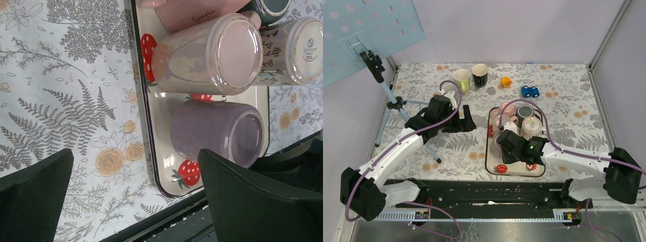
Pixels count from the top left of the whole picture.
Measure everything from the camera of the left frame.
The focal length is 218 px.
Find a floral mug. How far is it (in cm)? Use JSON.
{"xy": [295, 50], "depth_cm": 26.4}
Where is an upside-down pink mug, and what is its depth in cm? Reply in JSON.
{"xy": [207, 53], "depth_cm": 21.6}
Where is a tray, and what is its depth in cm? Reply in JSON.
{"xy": [154, 116], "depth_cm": 32.3}
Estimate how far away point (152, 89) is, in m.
0.32
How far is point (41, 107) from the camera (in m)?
0.26
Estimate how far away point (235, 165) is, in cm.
11.0
